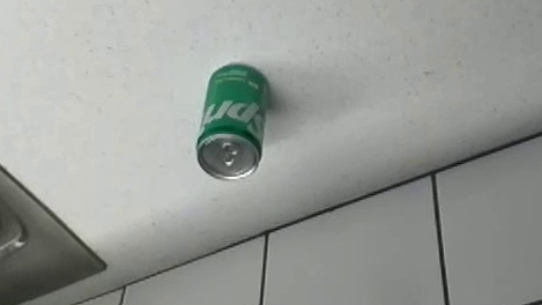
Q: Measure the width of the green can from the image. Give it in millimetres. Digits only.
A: 52
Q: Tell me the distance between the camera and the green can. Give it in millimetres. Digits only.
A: 718
